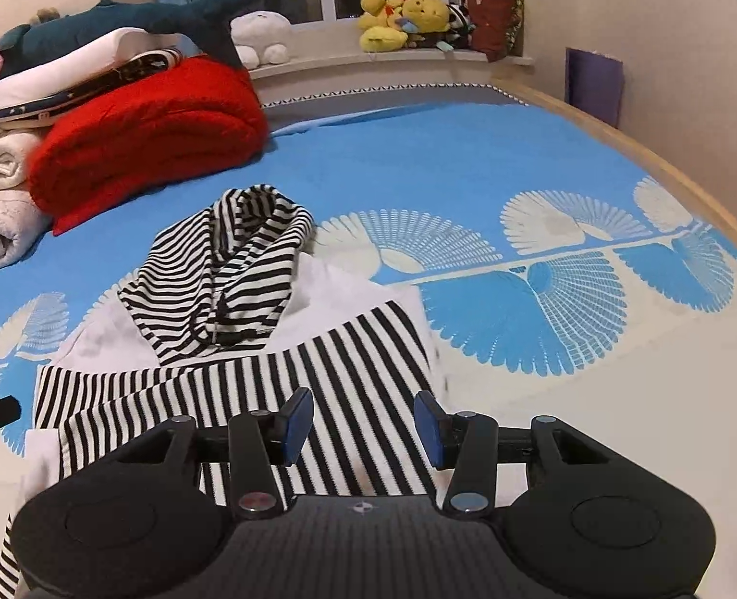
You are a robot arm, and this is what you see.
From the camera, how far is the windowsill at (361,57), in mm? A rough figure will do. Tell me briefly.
Depth: 1025 millimeters.
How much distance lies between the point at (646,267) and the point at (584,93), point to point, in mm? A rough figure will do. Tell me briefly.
Estimated: 918 millimeters.
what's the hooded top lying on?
it's lying on a bed with a blue and cream cover.
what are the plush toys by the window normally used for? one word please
play
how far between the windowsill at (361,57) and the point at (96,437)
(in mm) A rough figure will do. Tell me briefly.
It's about 1249 millimeters.
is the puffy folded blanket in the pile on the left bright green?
no, the puffy folded blanket is red.
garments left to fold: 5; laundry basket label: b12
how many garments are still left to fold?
there are 5 garments left to fold.
